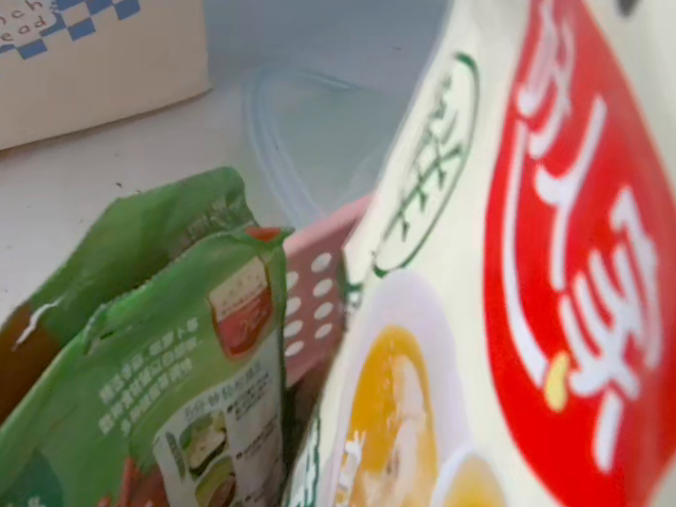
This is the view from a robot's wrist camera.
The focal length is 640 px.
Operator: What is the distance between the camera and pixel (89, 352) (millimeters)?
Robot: Its depth is about 146 mm.
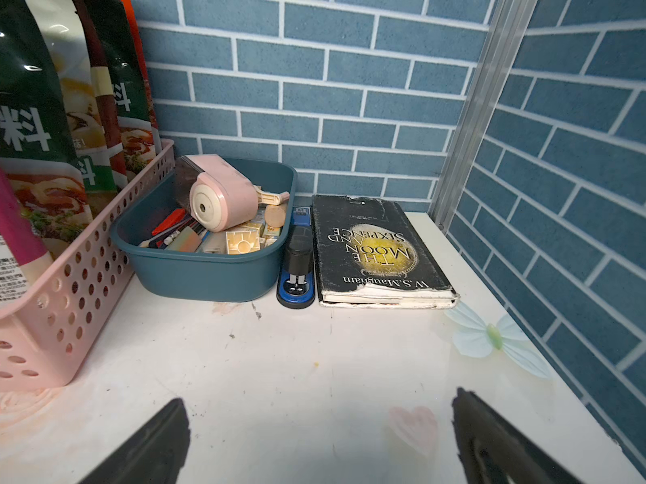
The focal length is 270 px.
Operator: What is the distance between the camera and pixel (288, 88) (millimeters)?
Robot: Its depth is about 405 mm.
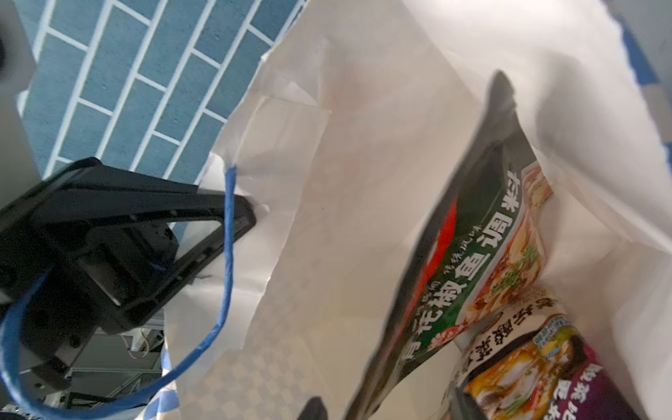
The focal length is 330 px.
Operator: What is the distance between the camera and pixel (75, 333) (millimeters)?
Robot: Its depth is about 177 mm.
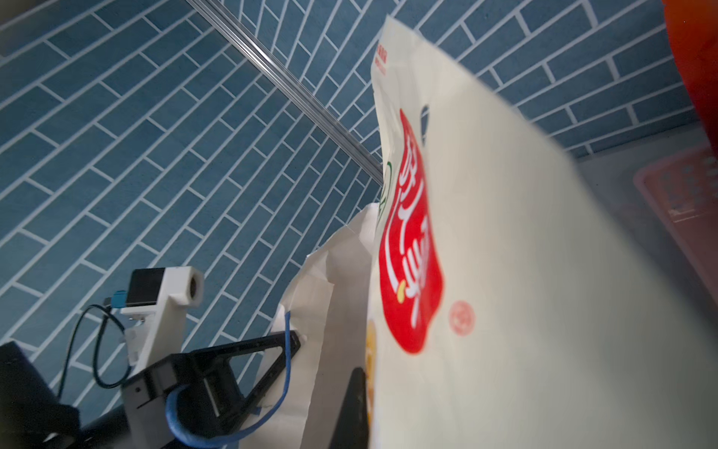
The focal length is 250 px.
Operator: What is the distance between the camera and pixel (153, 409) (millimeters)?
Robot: Its depth is about 158 mm.
